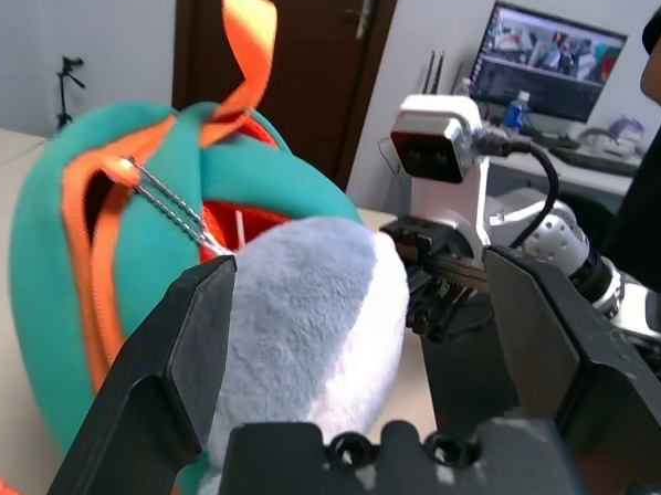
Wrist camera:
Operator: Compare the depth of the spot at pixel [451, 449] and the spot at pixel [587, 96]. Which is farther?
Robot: The spot at pixel [587, 96].
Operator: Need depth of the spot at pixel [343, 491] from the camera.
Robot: 2.4 inches.
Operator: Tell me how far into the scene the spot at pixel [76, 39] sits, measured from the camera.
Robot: 92.8 inches.
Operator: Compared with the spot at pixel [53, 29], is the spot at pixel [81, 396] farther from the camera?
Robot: No.
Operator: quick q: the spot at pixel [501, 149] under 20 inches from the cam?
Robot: Yes.
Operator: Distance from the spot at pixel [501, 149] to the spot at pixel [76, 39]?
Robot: 110.5 inches.
